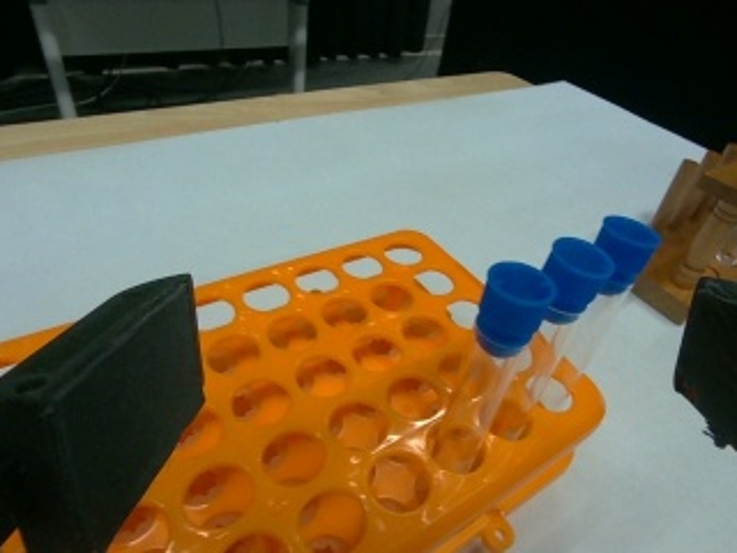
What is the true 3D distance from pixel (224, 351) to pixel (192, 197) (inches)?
Roughly 7.1 in in a straight line.
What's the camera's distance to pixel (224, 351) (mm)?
Looks like 181 mm.
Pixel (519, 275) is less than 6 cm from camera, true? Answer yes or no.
No
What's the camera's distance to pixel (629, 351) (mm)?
It's about 269 mm away.
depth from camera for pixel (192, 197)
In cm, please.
It's about 33.1 cm away.
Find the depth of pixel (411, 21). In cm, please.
244.6 cm, roughly.
